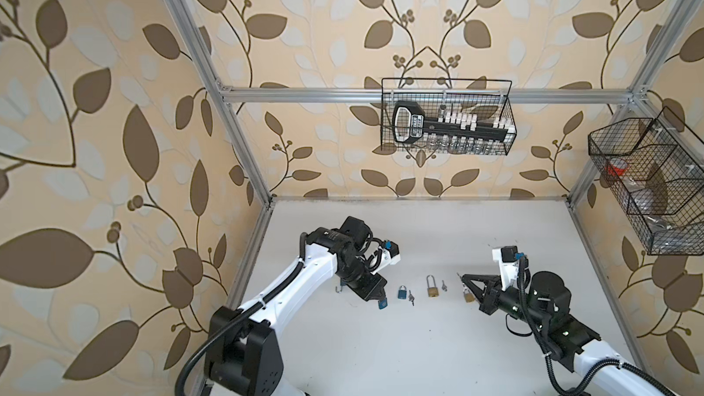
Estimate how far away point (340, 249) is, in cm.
59.1
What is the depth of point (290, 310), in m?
0.500
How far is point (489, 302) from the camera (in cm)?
68.6
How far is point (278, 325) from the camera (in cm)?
46.8
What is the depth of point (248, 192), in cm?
115.6
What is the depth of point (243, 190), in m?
1.143
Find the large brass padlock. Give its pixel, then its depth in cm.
(433, 291), 97.3 cm
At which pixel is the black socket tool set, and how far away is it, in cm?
(451, 132), 85.4 cm
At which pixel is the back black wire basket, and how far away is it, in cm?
(476, 117), 83.0 cm
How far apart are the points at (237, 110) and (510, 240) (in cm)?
96.9
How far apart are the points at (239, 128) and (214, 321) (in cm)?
79.5
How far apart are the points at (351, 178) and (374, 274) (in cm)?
56.5
